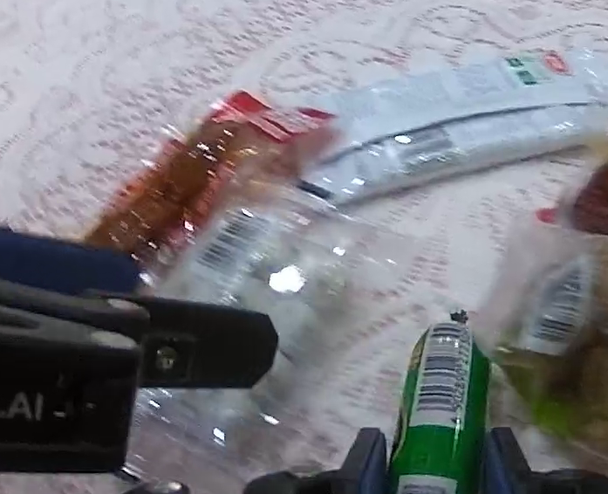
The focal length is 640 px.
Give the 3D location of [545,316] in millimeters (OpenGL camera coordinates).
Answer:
(55, -16, -141)

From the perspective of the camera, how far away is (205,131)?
0.243m

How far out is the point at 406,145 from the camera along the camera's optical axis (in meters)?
0.226

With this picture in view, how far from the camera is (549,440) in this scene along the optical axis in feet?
0.503

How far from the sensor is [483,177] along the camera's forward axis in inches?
8.70

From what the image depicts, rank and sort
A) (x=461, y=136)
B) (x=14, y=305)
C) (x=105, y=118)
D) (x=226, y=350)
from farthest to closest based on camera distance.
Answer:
(x=105, y=118)
(x=461, y=136)
(x=226, y=350)
(x=14, y=305)

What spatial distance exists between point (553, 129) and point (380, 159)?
6.3 cm

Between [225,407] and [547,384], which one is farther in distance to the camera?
[225,407]

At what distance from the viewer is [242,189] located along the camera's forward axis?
0.227 m

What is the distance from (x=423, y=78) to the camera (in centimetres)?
25.2

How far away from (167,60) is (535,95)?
0.185 meters

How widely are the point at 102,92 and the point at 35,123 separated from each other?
38mm

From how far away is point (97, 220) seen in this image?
249 mm

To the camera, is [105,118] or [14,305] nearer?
[14,305]

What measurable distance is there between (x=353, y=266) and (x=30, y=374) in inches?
5.46

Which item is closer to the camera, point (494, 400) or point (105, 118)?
point (494, 400)

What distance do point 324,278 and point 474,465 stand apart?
9.5 centimetres

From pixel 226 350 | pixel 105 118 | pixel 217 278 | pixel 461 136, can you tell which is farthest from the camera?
pixel 105 118

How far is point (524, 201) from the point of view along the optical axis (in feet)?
0.694

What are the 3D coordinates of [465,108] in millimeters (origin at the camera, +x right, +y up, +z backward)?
(57, 51, -229)

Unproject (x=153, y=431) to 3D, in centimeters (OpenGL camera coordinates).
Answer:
(-4.5, -5.2, -18.1)

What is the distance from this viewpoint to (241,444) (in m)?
0.172

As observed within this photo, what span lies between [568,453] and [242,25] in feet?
0.875
